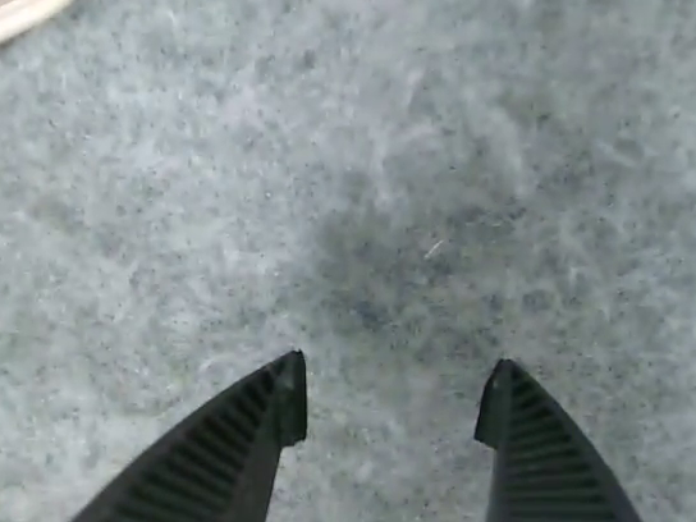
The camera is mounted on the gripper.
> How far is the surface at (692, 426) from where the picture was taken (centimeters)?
I'd say 14 cm.
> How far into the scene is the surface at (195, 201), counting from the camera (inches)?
Approximately 6 in.
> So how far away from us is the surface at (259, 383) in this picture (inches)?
5 in.
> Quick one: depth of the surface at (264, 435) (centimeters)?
Around 10 cm.
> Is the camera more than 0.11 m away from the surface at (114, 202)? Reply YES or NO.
YES
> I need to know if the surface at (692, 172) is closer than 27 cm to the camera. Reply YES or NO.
YES
